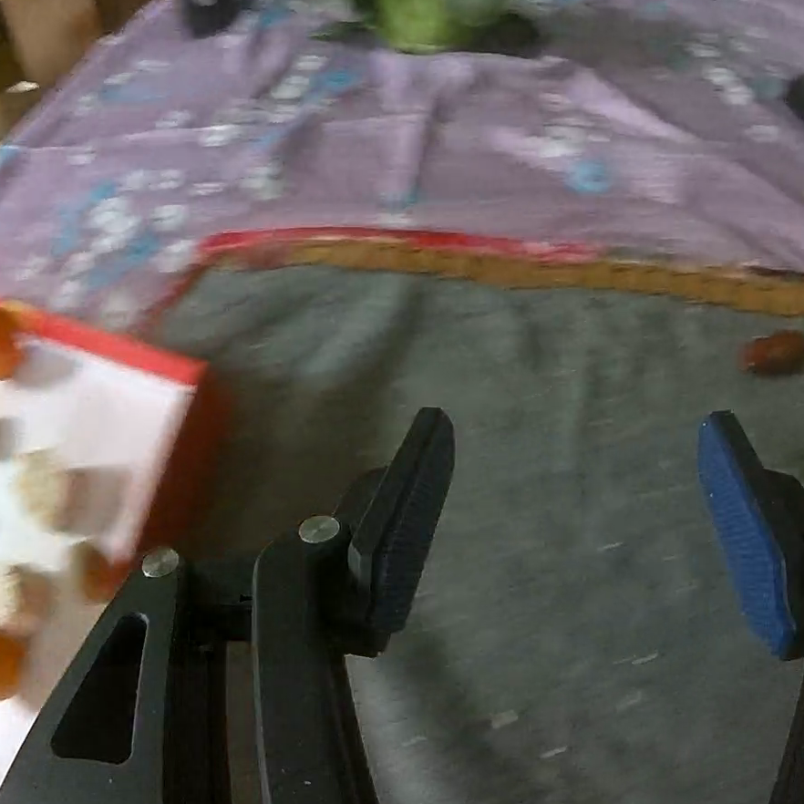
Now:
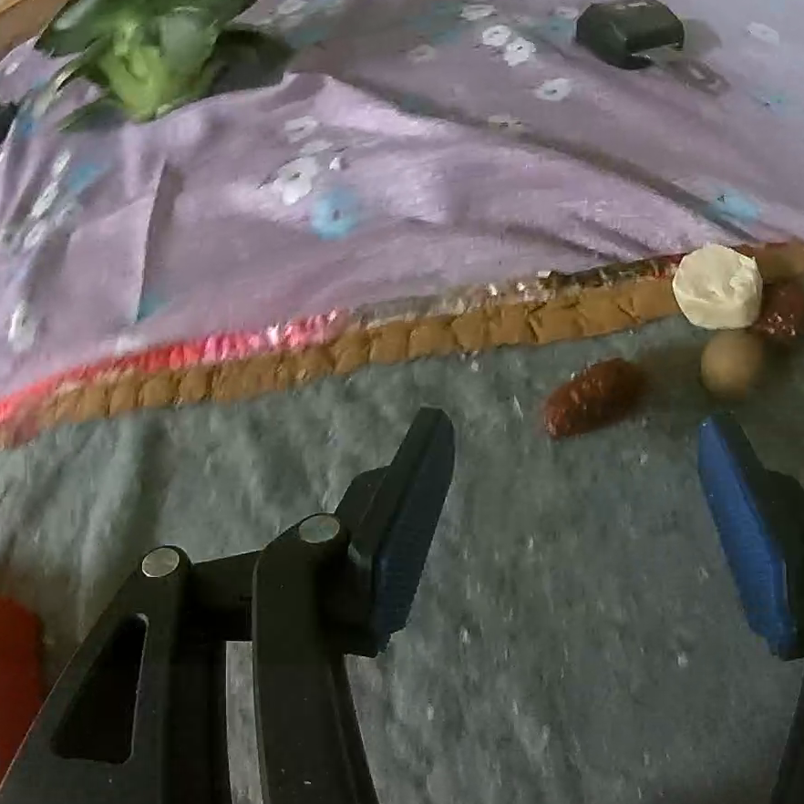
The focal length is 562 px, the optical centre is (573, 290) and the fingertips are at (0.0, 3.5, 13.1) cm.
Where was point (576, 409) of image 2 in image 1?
[759, 360]
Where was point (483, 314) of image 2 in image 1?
[703, 277]
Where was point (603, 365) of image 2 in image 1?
[782, 335]
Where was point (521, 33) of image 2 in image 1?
[741, 80]
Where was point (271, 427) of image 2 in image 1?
[528, 311]
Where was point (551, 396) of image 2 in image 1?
[743, 345]
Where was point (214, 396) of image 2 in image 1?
[479, 278]
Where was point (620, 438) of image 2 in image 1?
[785, 388]
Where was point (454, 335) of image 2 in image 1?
[680, 286]
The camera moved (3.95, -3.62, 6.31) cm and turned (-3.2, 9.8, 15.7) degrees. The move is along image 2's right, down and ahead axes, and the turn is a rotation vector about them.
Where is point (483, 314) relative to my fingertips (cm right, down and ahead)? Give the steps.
In image 1: (703, 277)
Lens distortion: small
Without the rotation = (703, 277) rotated by (3.2, -9.8, -15.7) degrees = (594, 225)
Parallax in x = 594 − 483 = 111 px
Pixels from centre = 594 − 573 = 21 px
Depth = (focal length × move right − pixels from centre × move ahead) / parallax = (562 × 3.95 − 21 × 6.31) / 111 = (2219.9 − 132.51) / 111 = 2087.39 / 111 = 18.8 cm
Right of the camera = (x − centre x) × depth / focal length = (483 − 573) × 18.8 / 562 = -3.0 cm
Down from the camera = (y − centre y) × depth / focal length = (314 − 290) × 18.8 / 562 = 0.8 cm
Offset = (right, down, depth) − fingertips = (-3.0, 0.8, 18.8) − (0.0, 3.5, 13.1) = (-3.0, -2.7, 5.7) cm
Is that point where the fingertips would close? no
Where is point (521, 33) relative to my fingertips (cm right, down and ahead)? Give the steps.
In image 1: (741, 80)
Lens distortion: too large to triangulate
Estimated depth ≈ 31.1 cm
Right of the camera ≈ -3.1 cm
Down from the camera ≈ -15.4 cm
Offset = (right, down, depth) − fingertips = (-3.1, -15.4, 31.1) − (0.0, 3.5, 13.1) = (-3.1, -18.9, 18.0) cm
Is that point where the fingertips would close? no
